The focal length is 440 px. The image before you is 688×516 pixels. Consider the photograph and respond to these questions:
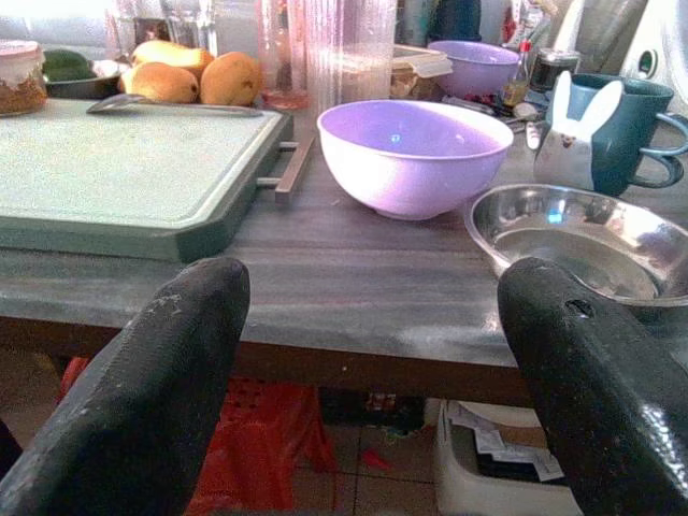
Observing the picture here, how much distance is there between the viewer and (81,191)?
0.297 metres

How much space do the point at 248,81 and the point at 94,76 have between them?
21.2cm

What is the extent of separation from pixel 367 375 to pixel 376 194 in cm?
11.8

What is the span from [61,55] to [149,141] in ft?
0.976

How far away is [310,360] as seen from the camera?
24.0cm

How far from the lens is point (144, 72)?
0.513 m

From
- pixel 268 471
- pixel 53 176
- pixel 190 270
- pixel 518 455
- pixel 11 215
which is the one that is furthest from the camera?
pixel 518 455

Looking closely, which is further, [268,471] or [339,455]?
[339,455]

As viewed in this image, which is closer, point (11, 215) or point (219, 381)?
point (219, 381)

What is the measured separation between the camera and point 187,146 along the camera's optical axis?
385 mm

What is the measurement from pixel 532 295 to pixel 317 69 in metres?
0.421

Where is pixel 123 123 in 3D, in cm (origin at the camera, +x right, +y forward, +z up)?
(-22.9, 43.4, 13.3)

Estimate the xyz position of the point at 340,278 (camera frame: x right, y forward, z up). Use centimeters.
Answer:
(-0.6, 26.1, -1.4)

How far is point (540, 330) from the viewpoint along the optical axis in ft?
0.269

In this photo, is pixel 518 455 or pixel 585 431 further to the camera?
pixel 518 455

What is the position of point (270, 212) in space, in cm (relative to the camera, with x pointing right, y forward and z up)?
(-6.0, 32.8, 3.2)

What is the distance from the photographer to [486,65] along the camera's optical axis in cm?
59.9

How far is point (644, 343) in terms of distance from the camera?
66 millimetres

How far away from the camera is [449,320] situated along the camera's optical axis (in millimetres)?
233

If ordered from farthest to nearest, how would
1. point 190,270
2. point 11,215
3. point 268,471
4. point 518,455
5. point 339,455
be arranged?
point 339,455 → point 518,455 → point 268,471 → point 11,215 → point 190,270

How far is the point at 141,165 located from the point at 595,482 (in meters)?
0.363

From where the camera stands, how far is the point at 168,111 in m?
0.475

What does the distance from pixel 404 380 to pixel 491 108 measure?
476mm
